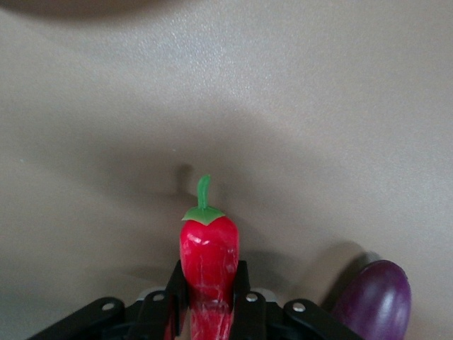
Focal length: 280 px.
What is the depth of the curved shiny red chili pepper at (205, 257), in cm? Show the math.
Physical size ≈ 2.8 cm
Endpoints: (180, 257), (238, 257)
Size in the image = 238 − 180 = 58 px
Depth = focal length × physical size / size in the image = 280 × 2.8 / 58 = 13.5 cm
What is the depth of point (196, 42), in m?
0.127
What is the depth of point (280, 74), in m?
0.135
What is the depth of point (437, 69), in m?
0.143
